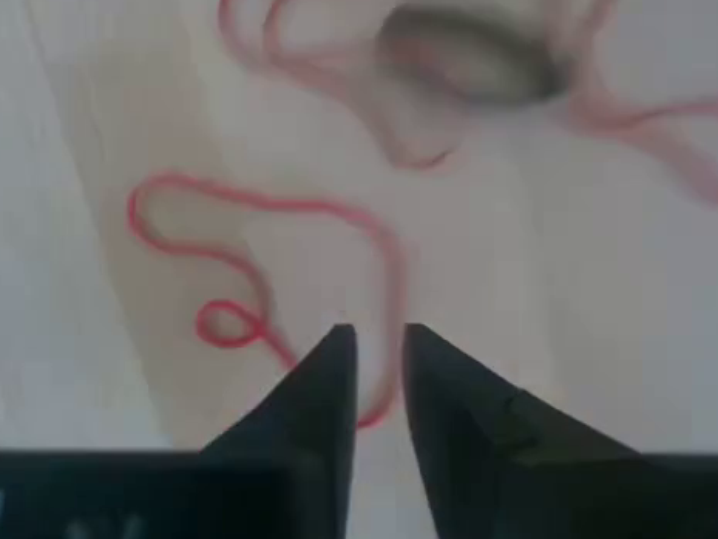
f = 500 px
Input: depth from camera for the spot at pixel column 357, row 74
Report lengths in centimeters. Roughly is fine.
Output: Depth: 16 centimeters.
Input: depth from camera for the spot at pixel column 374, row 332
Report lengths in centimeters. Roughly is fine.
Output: Depth: 18 centimeters.
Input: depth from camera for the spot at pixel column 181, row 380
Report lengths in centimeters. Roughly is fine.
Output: Depth: 17 centimeters.
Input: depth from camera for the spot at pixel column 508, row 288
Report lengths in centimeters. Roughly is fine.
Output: Depth: 18 centimeters.
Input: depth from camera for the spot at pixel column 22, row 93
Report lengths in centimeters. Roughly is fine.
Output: Depth: 15 centimeters.
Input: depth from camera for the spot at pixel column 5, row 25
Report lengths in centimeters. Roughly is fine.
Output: Depth: 14 centimeters.
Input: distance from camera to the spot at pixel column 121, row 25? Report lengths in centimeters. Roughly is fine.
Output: Maybe 15 centimeters.
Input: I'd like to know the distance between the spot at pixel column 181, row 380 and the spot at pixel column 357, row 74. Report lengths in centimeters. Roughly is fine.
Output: My estimate is 12 centimeters.
